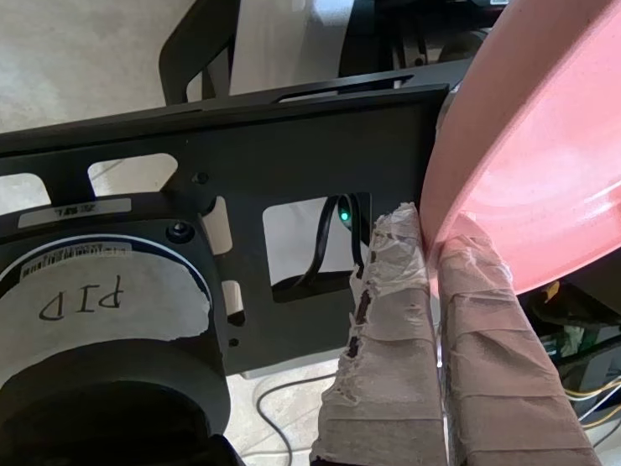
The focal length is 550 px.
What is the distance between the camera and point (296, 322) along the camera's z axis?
0.296 meters

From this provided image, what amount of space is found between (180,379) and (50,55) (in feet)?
1.839

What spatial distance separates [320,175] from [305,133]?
22 mm

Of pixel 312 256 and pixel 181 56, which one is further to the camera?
pixel 181 56

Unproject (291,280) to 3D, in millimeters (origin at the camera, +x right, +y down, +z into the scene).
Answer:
(-9, 26, 295)

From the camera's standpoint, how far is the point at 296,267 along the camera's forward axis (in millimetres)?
294

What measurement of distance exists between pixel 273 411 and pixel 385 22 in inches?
31.79

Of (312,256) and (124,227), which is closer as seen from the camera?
(124,227)

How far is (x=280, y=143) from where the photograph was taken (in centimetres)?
24.3

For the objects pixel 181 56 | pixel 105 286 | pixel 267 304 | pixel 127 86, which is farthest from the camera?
pixel 127 86

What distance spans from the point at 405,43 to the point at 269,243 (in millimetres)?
309

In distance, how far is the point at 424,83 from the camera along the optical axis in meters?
0.253

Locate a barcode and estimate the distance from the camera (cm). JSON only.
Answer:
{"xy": [69, 261], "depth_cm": 21.4}

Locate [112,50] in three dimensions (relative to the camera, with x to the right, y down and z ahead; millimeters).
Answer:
(-213, -199, 636)

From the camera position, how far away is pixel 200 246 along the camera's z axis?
24.0 centimetres

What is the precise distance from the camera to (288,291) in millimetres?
293

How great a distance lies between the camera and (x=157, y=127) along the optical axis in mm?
230

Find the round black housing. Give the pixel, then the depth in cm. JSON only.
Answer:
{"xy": [84, 371], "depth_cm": 16.5}

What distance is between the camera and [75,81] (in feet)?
2.118
